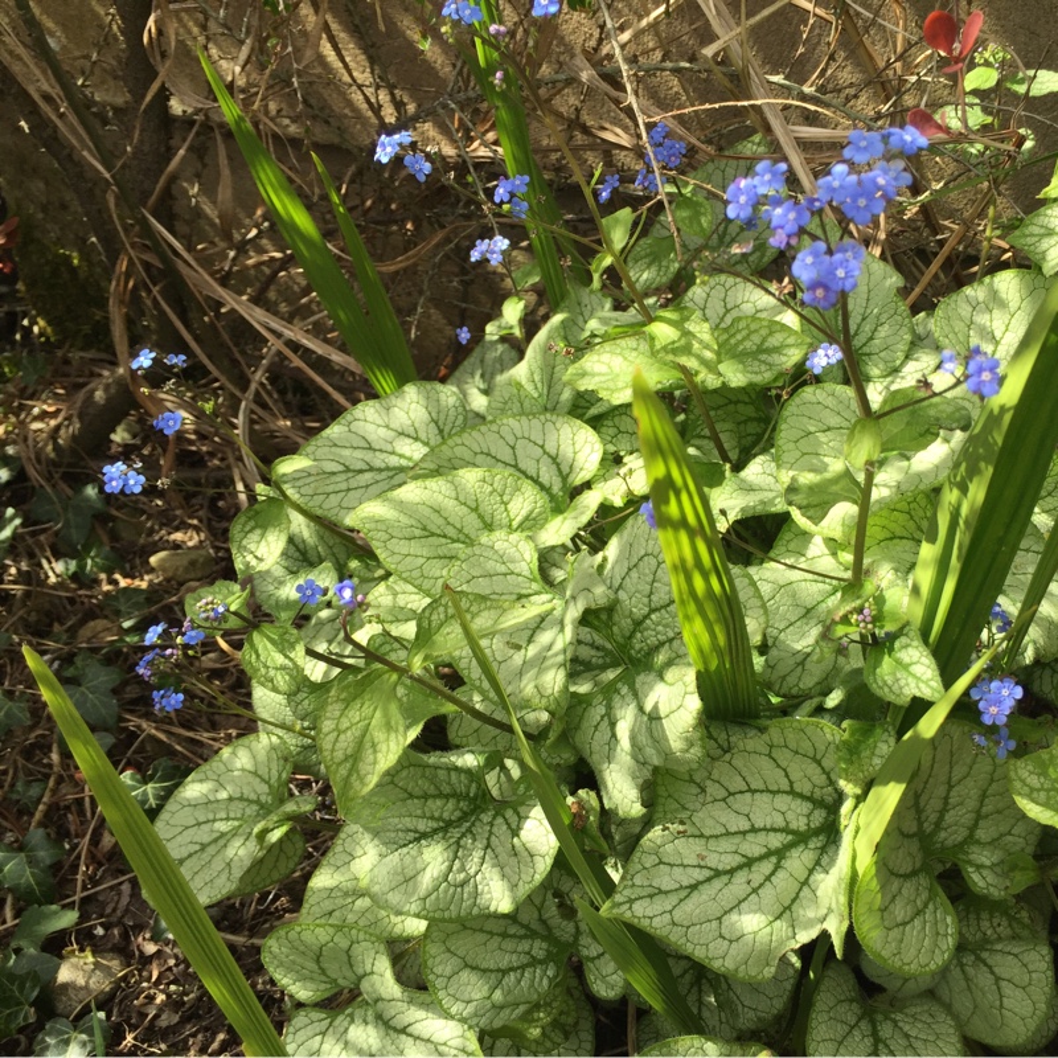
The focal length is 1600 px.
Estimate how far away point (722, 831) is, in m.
0.85
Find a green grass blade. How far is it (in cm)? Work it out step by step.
Location: (587, 869)
Endpoints: (448, 587), (691, 1032)
Size in the image = √((691 − 448)² + (1032 − 587)²) = 507 px
Physical size ≈ 25.9 cm
Depth = focal length × physical size / size in the image = 1600 × 25.9 / 507 = 81.7 cm
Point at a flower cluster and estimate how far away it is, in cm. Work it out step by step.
Location: (836, 193)
Endpoints: (775, 246), (921, 135)
Size in the image = √((921 − 775)² + (246 − 135)²) = 183 px
Physical size ≈ 7.8 cm
Depth = focal length × physical size / size in the image = 1600 × 7.8 / 183 = 68.2 cm
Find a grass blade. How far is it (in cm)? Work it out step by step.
Location: (696, 566)
Endpoints: (638, 370), (741, 717)
Size in the image = √((741 − 638)² + (717 − 370)²) = 362 px
Physical size ≈ 17.2 cm
Depth = focal length × physical size / size in the image = 1600 × 17.2 / 362 = 76.0 cm
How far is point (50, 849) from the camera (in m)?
1.13
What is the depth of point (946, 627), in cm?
79.9
